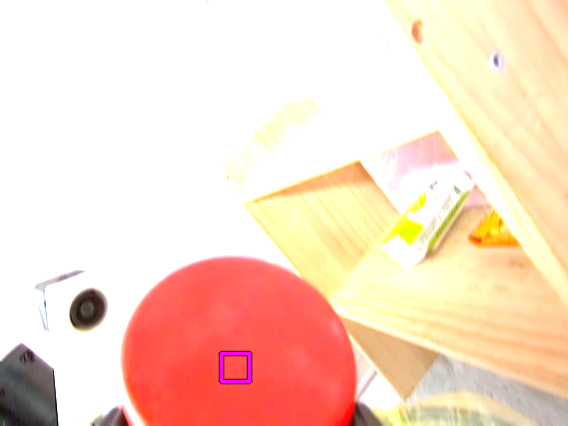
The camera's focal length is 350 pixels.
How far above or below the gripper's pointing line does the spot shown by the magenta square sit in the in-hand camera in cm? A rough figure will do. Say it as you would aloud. Two centimetres up
